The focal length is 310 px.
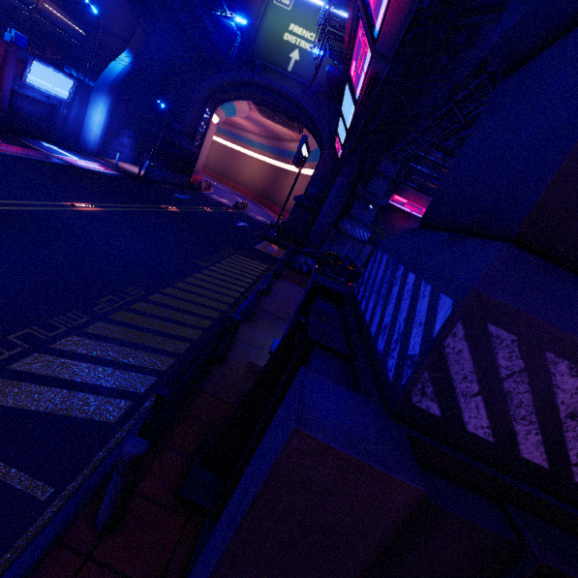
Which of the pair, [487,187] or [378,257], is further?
[378,257]

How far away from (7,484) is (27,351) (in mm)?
2251

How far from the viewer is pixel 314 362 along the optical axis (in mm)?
2618

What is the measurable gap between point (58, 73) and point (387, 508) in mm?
28599

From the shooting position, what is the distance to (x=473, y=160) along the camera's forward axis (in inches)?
130

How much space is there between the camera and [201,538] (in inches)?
131

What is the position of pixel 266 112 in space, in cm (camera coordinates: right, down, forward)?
(-263, -2057, 3567)

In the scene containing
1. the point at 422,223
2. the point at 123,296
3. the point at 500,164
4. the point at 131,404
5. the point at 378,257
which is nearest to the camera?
the point at 500,164

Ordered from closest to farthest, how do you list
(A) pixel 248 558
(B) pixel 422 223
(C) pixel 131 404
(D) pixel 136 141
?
1. (A) pixel 248 558
2. (B) pixel 422 223
3. (C) pixel 131 404
4. (D) pixel 136 141

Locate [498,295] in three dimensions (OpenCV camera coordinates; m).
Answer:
(1.20, 0.04, 1.81)

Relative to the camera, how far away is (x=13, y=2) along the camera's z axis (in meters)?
20.7

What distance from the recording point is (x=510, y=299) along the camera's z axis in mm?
1819

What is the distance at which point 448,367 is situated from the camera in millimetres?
1929

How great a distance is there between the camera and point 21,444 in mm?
3620

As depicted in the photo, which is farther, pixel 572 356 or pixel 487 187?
pixel 487 187

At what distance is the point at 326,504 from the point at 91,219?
1300 cm

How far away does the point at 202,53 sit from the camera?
2635 centimetres

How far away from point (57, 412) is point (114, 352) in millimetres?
1593

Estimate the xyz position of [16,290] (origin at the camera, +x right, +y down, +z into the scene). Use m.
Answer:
(-5.37, 0.03, 6.00)

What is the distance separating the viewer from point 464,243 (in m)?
2.50

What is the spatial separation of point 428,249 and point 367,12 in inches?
368

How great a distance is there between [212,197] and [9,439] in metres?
33.2

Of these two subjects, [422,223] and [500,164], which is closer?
[500,164]
